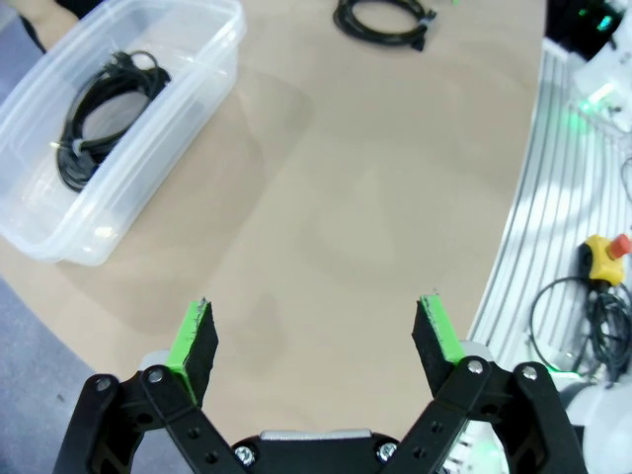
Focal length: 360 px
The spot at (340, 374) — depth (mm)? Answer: ~327 mm
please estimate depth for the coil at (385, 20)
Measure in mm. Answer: ~483 mm
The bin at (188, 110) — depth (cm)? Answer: ~33.3 cm
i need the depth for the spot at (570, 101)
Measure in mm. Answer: ~655 mm
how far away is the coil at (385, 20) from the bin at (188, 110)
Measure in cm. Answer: ~35.7 cm
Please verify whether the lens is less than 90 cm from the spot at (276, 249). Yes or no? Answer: Yes
